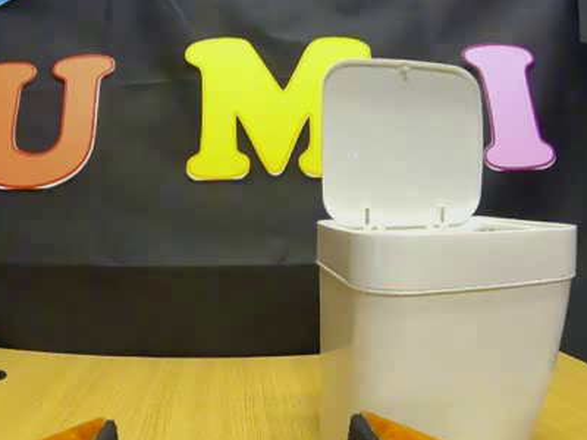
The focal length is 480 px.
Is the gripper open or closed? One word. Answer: Open
From where this photo was taken, how far away is pixel column 332, row 327? Answer: about 40.9 centimeters
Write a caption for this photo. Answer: A white bin with its lid raised stands on a wooden table in front of a black backdrop with colorful letters.
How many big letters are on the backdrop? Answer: There are three big letters in view on the backdrop.
